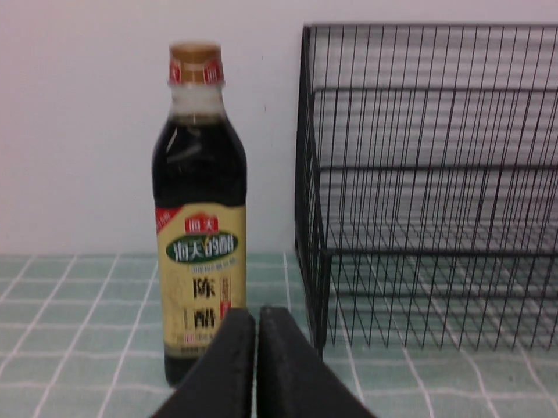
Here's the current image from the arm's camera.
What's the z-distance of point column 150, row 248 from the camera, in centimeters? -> Looks like 61.5 cm.
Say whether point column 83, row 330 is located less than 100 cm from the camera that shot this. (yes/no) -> yes
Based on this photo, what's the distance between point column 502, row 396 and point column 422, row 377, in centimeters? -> The distance is about 6.0 cm.
